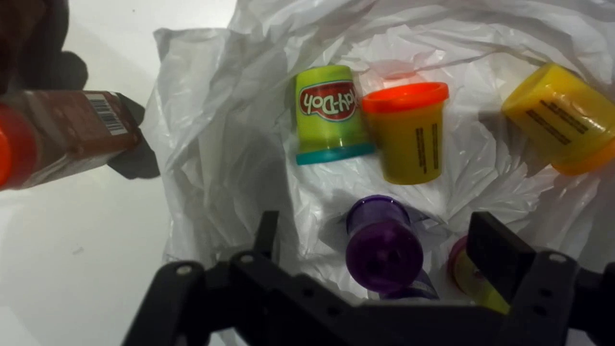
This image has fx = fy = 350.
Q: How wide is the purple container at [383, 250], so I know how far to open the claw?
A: 4.1 centimetres.
